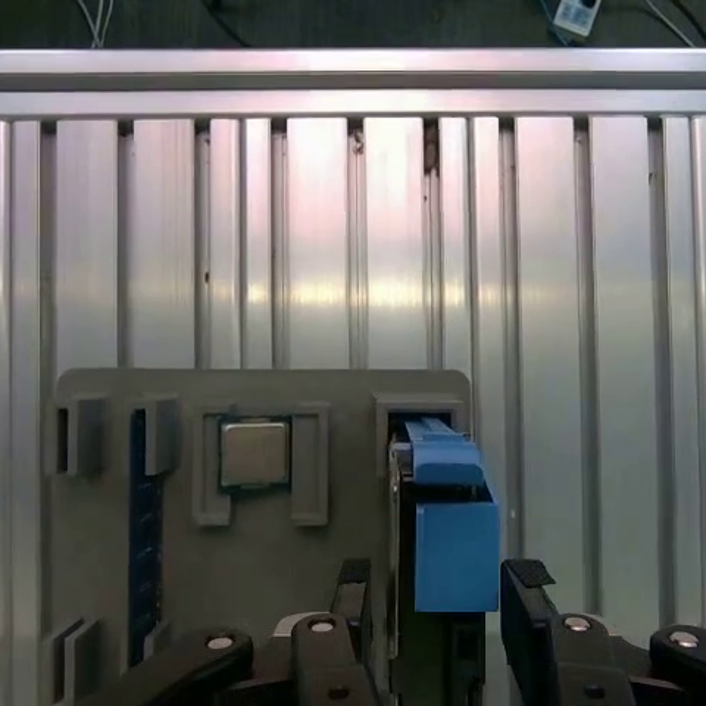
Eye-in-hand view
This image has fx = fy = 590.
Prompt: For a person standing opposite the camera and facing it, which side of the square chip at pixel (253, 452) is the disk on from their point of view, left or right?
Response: left

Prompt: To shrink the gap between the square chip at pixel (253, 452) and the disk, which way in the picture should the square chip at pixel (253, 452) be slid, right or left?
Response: right

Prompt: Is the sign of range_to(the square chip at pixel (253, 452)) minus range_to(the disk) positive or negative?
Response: positive

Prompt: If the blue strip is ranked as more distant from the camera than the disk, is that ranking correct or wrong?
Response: correct

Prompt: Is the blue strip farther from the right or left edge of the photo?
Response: right

